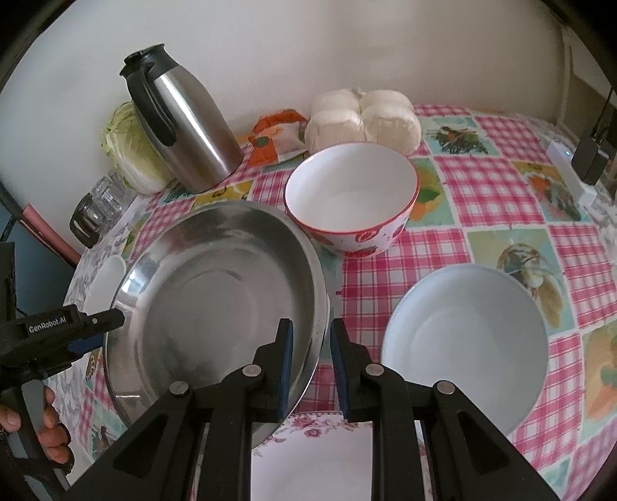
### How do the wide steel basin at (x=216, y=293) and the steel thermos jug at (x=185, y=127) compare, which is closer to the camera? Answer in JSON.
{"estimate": "wide steel basin"}

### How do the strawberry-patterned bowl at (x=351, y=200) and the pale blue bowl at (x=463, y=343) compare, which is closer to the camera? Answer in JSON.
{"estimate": "pale blue bowl"}

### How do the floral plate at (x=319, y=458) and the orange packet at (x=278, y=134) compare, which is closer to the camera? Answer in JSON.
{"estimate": "floral plate"}

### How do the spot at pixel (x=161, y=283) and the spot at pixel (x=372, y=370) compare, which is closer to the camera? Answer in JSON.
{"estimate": "spot at pixel (x=372, y=370)"}

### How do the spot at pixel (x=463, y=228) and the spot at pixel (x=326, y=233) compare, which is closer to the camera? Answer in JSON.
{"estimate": "spot at pixel (x=326, y=233)"}

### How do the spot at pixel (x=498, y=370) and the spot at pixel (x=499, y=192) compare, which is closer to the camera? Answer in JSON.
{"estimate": "spot at pixel (x=498, y=370)"}

